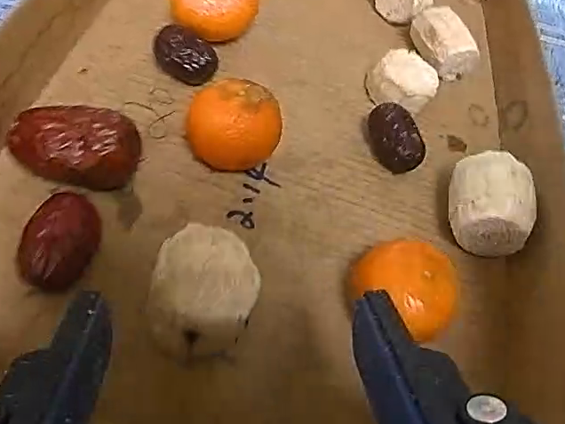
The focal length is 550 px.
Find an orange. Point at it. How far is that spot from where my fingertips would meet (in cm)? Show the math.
Where the fingertips would meet: at (232, 301), depth ~ 13.1 cm
Orange: at (233, 119), depth ~ 17.4 cm
Ahead = object depth - fingertip depth = 17.4 - 13.1 = 4.3 cm
Right of the fingertips ~ 0.0 cm
Down from the fingertips ~ -4.7 cm
Total distance = sqrt(ahead**2 + right**2 + down**2) = sqrt(4.3**2 + 0.0**2 + (-4.7)**2) = 6.4 cm
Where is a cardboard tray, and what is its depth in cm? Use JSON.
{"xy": [272, 420], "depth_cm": 14.3}
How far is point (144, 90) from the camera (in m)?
0.209
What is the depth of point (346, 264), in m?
0.178
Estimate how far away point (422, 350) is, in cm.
9.0
